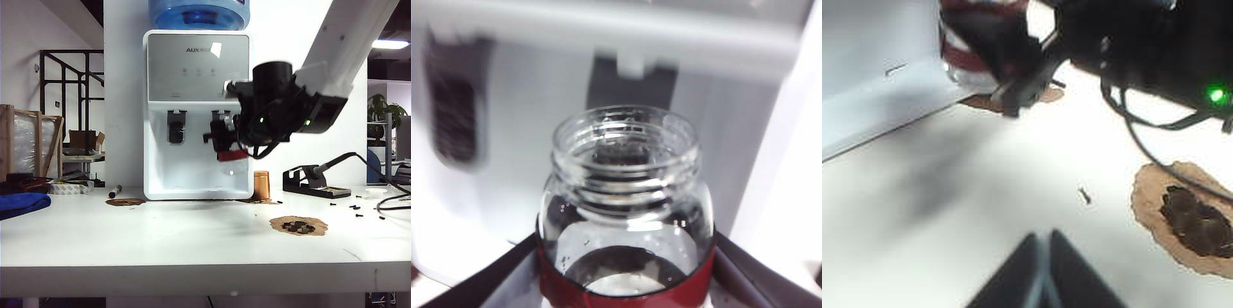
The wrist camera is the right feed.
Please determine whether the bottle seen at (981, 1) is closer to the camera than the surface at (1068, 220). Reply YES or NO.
YES.

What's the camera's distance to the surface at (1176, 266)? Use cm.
Roughly 50.3 cm.

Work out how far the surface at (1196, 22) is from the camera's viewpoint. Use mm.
Roughly 344 mm.

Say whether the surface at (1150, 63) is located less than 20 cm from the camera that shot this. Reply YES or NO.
NO.

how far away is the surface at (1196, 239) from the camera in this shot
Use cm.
Roughly 52.1 cm.

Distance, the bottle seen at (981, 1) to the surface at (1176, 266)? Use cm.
Roughly 23.8 cm.

